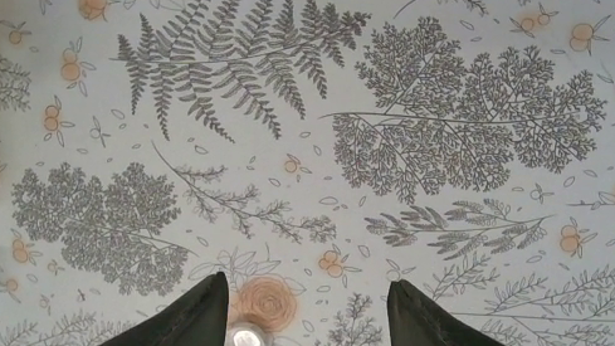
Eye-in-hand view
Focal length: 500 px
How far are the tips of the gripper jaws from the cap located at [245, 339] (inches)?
7.8 inches.
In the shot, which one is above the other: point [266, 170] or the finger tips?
Point [266, 170].
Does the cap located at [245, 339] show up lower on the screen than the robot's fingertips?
Yes.
